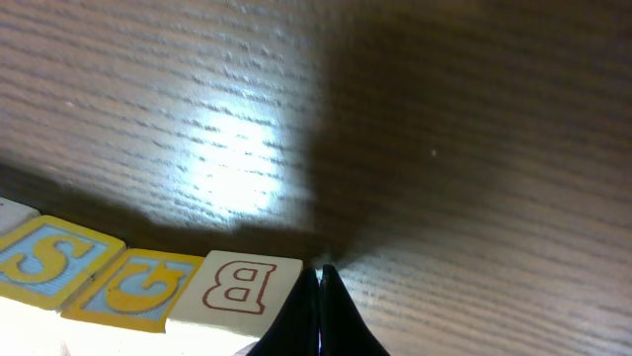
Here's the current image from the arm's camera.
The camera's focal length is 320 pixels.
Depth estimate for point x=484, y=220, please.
Maybe 88 mm.
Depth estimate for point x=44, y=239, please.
Maybe 100 mm.
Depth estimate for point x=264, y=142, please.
Maybe 87 mm.
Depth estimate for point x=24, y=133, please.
Maybe 95 mm.
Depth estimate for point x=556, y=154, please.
Maybe 79 mm.
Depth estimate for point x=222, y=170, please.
Maybe 91 mm.
